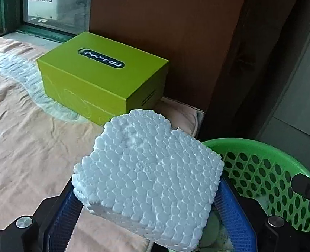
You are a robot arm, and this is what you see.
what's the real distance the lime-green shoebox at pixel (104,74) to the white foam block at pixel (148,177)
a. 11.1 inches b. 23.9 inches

a. 11.1 inches

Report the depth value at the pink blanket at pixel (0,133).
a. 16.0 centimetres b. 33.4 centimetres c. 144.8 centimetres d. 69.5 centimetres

b. 33.4 centimetres

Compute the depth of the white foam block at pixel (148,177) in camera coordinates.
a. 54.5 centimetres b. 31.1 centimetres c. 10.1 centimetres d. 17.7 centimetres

c. 10.1 centimetres

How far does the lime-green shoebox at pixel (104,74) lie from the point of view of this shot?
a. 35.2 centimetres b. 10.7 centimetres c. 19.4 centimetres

a. 35.2 centimetres

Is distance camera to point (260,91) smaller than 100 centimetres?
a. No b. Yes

b. Yes

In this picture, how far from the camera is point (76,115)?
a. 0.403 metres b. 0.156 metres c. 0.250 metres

a. 0.403 metres

